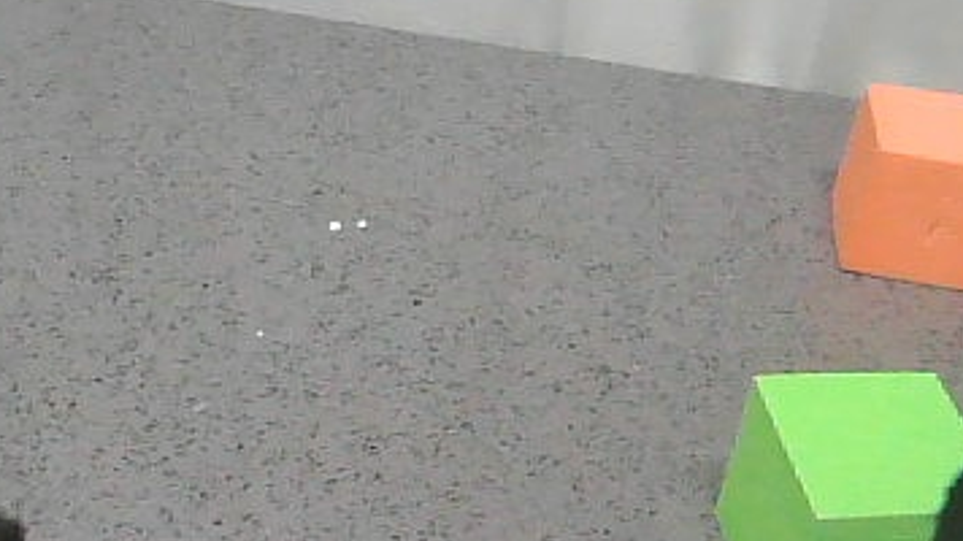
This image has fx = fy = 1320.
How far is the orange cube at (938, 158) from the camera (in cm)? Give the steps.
Physical size ≈ 8.1 cm
Opposite edges: (918, 279), (949, 92)
Apparent size = √((949 − 918)² + (279 − 92)²) = 190 px
Depth = focal length × physical size / apparent size = 1320 × 8.1 / 190 = 56.3 cm
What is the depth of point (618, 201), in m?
0.592
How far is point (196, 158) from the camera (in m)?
0.582
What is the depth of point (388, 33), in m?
0.694
